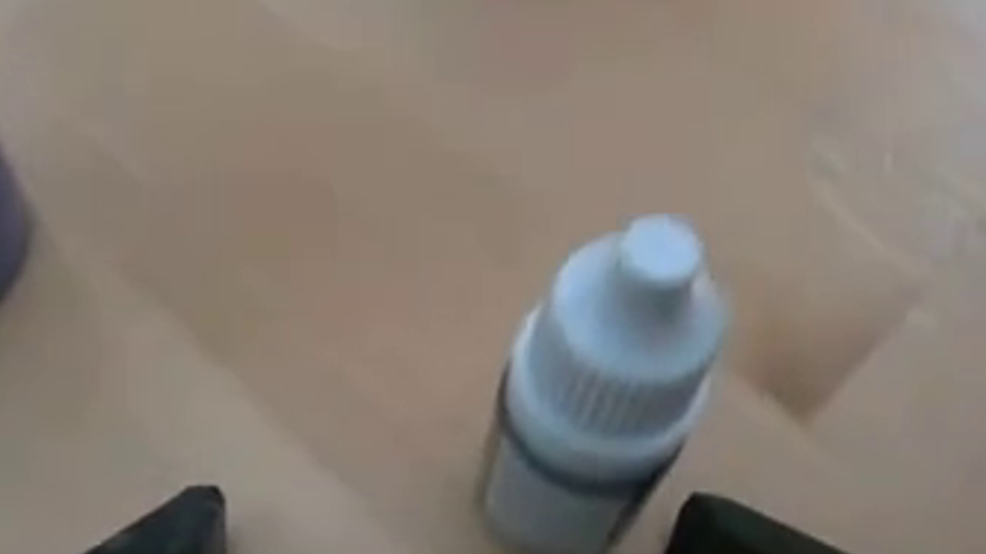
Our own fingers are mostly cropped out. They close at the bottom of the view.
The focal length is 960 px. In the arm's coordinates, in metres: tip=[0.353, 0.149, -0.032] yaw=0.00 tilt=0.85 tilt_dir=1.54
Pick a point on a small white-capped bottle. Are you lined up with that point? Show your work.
Small white-capped bottle: pixel (599, 398)
Going straight down, the gripper lands at: (474, 528)
Gap right in the image: about 0.003 m
Gap up in the image: about -0.005 m, after correcting for the viewing angle (in raw pixels, the point is above the landing spot)
Image right, in the arm's axes = (cos(yaw), sin(yaw)) = (cos(0.00), sin(0.00)) = (1.000, 0.000)
Image up, in the arm's axes = (-sin(yaw), cos(yaw)) = (0.000, 1.000)
Move = gap right * image right + gap up * image up = 0.003 * (1.000, 0.000) + (-0.005) * (0.000, 1.000) = (0.003, -0.005) m
New position = tip + move = (0.353, 0.149) + (0.003, -0.005) = (0.356, 0.144) m
Distance to move = sqrt(0.003^2 + (-0.005)^2) = 0.006 m
Lined up (within 0.02 m)? 0.006 < 0.02, so yes
